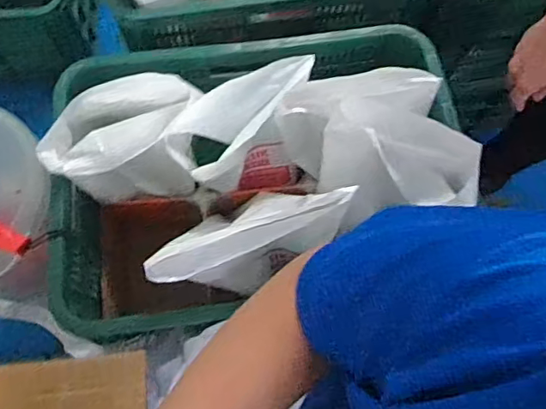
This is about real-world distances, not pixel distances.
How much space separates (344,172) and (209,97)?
0.647ft

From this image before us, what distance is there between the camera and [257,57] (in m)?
0.713

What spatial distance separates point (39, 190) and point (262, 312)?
44.9 cm

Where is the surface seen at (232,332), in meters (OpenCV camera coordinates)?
(-0.029, 0.085, 0.374)

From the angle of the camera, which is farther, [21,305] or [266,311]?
[21,305]

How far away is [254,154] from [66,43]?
72.6 centimetres

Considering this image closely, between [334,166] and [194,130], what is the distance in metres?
0.186

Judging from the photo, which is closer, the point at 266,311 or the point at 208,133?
the point at 266,311

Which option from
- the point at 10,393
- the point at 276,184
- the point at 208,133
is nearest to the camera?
the point at 10,393

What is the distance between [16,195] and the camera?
67.7cm

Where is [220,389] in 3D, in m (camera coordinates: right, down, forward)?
(-0.036, 0.119, 0.364)

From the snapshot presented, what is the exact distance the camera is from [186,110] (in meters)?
0.627

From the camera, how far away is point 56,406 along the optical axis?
0.557m

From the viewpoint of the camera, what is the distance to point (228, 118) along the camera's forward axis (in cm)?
65.7

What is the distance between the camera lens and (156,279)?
560 mm

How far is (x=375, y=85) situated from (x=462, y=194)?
0.161 m

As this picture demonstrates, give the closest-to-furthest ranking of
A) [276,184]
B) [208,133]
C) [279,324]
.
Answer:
[279,324], [208,133], [276,184]

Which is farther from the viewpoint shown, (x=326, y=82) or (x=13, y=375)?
(x=326, y=82)

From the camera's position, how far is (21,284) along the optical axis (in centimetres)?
67.9

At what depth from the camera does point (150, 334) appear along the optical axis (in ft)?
2.075

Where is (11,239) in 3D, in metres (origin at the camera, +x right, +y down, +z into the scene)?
(-0.318, 0.041, 0.624)

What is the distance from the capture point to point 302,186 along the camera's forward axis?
784mm

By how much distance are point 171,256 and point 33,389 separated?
194 mm
